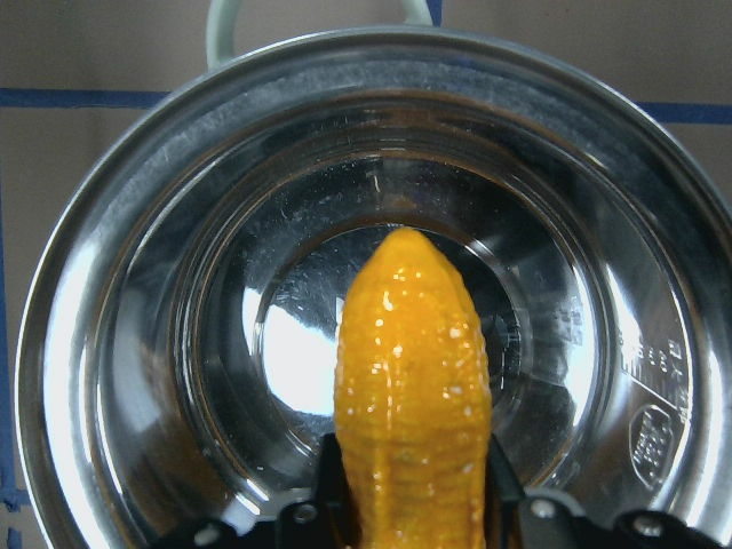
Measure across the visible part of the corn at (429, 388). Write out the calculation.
Actual span ≈ 3.9 cm
Opposite edges: (335, 388), (487, 388)
Apparent span = 487 - 335 = 152 px
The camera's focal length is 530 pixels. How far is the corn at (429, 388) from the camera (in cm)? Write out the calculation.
Distance from the camera = focal length × actual span / apparent span = 530 × 3.9 / 152 = 13.6 cm
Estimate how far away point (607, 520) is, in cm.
20.5
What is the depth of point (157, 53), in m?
0.286
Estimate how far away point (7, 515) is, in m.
0.325
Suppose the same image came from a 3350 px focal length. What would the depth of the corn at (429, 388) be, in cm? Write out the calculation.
Distance from the camera = focal length × actual span / apparent span = 3350 × 3.9 / 152 = 86.0 cm
